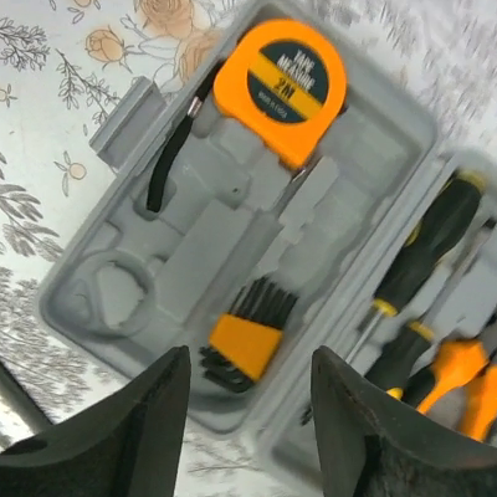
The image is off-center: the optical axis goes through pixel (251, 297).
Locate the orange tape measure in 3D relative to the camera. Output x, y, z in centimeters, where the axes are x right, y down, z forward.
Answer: (1.4, -10.4, 23.5)
